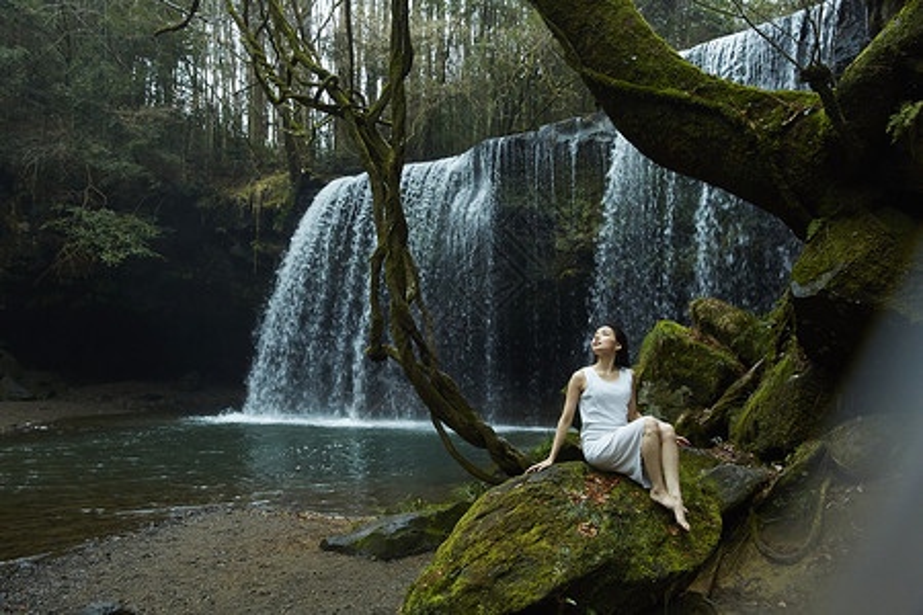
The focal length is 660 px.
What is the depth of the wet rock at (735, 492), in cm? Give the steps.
Endpoints: (716, 504), (768, 469)
True span ≈ 35.3 cm
Span in the image = √((768 - 716)² + (504 - 469)²) = 63 px
Depth = focal length × true span / span in the image = 660 × 35.3 / 63 = 369.8 cm
